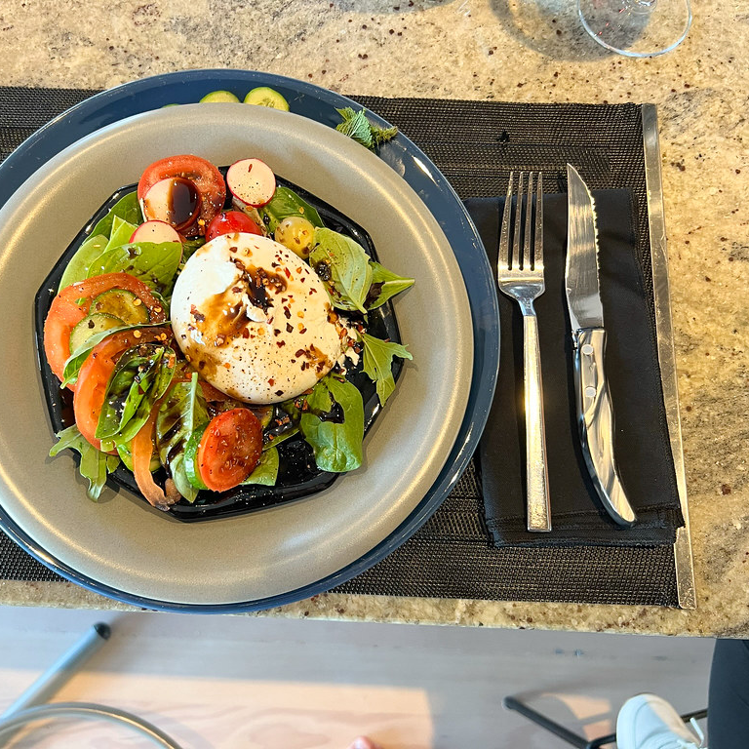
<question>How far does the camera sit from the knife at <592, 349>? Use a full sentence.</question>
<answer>The distance between the camera and the knife at <592, 349> comes out to 42.9 cm.</answer>
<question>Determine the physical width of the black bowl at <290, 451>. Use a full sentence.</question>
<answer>Width-wise, the black bowl at <290, 451> comes in at 18.7 cm.</answer>
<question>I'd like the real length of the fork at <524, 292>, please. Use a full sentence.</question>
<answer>Lengthwise, the fork at <524, 292> comes in at around 20.7 cm.</answer>
